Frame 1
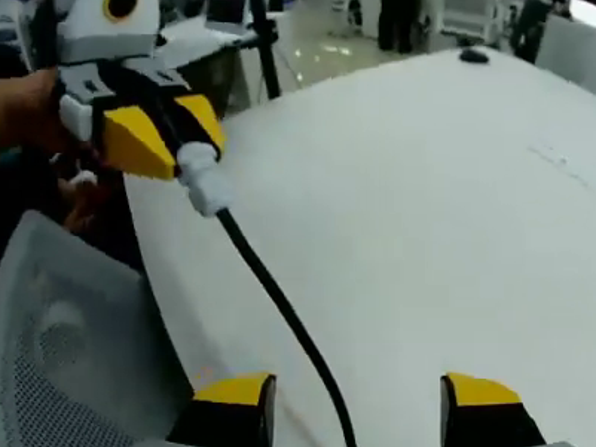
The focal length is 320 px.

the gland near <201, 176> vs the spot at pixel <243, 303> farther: the spot at pixel <243, 303>
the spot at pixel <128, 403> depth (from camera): 0.20 metres
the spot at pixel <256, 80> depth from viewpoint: 2.17 metres
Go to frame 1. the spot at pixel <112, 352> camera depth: 0.23 metres
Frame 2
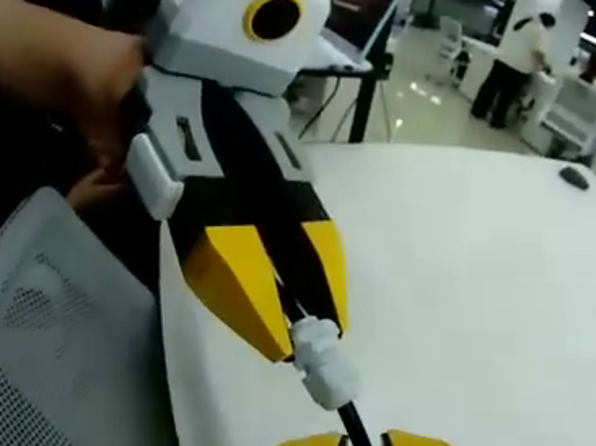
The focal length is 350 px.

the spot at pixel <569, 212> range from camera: 0.57 metres
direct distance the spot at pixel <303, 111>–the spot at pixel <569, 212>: 2.15 metres
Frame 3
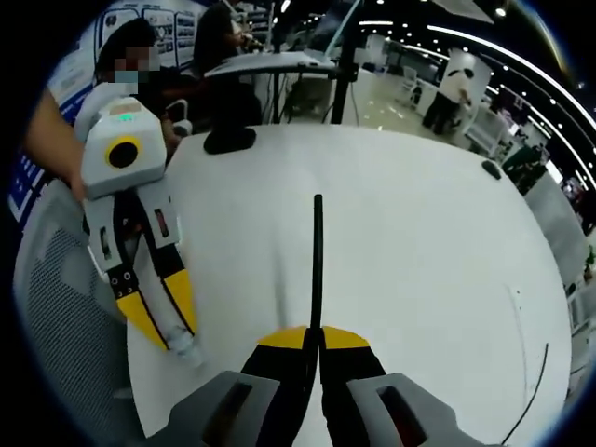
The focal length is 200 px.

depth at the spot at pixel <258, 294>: 0.18 metres
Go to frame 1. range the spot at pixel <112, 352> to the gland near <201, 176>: 0.21 metres
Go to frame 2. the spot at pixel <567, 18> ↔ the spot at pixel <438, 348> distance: 6.10 metres
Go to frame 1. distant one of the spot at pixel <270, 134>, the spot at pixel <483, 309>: the spot at pixel <270, 134>
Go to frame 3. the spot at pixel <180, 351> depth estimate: 0.10 metres
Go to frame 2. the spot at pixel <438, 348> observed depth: 0.31 metres
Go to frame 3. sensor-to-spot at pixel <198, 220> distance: 0.23 metres
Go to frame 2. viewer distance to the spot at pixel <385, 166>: 0.57 metres
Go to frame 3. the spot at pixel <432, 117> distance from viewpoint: 2.45 metres
